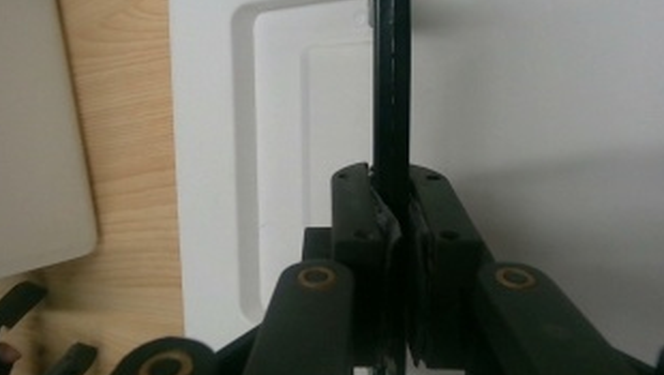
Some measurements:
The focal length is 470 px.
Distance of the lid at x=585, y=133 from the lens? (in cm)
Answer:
Its depth is about 14.3 cm.
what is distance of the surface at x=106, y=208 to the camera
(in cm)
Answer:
It's 33.3 cm away.
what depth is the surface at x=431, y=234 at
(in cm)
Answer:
Estimated at 7.8 cm.
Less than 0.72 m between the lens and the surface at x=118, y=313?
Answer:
yes
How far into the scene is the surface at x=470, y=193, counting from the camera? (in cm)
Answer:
16.4 cm.
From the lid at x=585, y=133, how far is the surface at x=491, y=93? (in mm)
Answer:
roughly 32 mm
